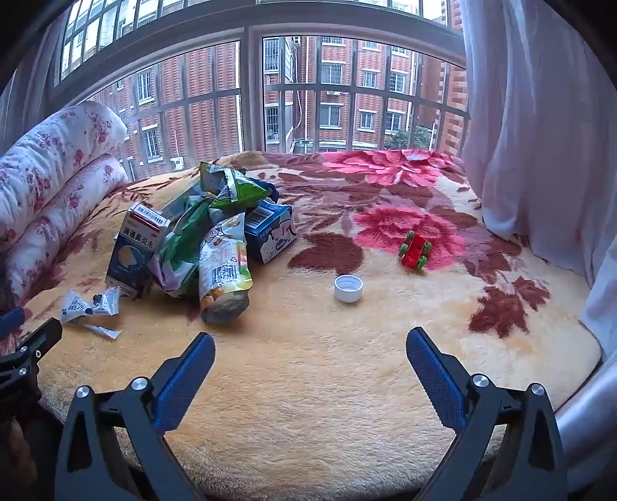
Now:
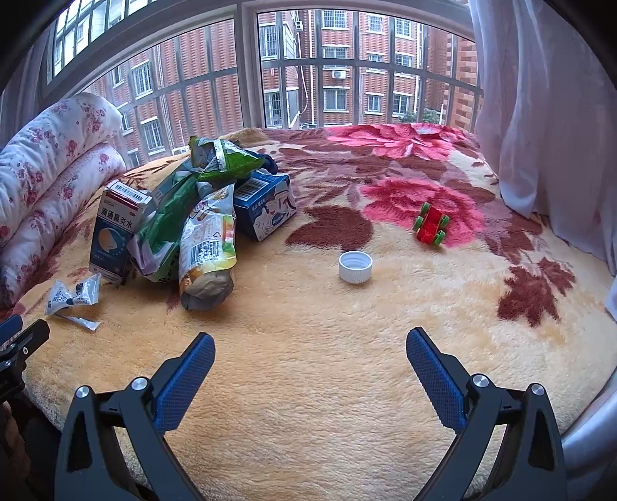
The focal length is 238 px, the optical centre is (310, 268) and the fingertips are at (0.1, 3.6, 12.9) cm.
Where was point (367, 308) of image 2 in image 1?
[358, 323]
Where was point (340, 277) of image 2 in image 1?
[335, 296]
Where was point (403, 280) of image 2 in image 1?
[388, 300]
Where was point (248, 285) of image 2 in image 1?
[257, 302]
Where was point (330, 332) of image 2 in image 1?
[328, 342]
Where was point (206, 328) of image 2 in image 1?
[225, 338]
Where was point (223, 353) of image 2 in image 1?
[241, 358]
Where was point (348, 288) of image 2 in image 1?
[342, 306]
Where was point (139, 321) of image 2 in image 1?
[161, 332]
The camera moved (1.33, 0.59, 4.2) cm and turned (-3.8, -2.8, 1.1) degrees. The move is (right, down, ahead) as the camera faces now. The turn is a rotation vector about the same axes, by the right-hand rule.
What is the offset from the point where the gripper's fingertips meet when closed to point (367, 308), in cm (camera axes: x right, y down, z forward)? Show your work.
Same point in image 1: (358, 323)
Lens distortion: small
With the camera's turn undone = (358, 323) rotated by (3.8, 2.8, -1.1) degrees = (370, 306)
Parallax in x = 370 - 367 = 3 px, too small to triangulate
Depth by eye ~ 18.9 cm
Right of the camera ~ 4.7 cm
Down from the camera ~ 3.3 cm
Offset = (right, down, depth) - fingertips = (4.7, 3.3, 18.9) - (0.1, 3.6, 12.9) = (4.6, -0.3, 6.0) cm
Between the fingers? no
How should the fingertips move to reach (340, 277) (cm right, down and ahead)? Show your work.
Same point in image 1: (335, 296)
Lens distortion: small
With the camera's turn undone = (335, 296) rotated by (3.8, 2.8, -1.1) degrees = (347, 280)
Parallax in x = 347 - 340 = 7 px, too small to triangulate
Depth by eye ~ 22.5 cm
Right of the camera = (x - centre x) * depth / focal length = (340 - 310) * 22.5 / 238 = 2.8 cm
Down from the camera = (y - centre y) * depth / focal length = (277 - 268) * 22.5 / 238 = 0.9 cm
Offset = (right, down, depth) - fingertips = (2.8, 0.9, 22.5) - (0.1, 3.6, 12.9) = (2.7, -2.7, 9.6) cm
Between the fingers? no
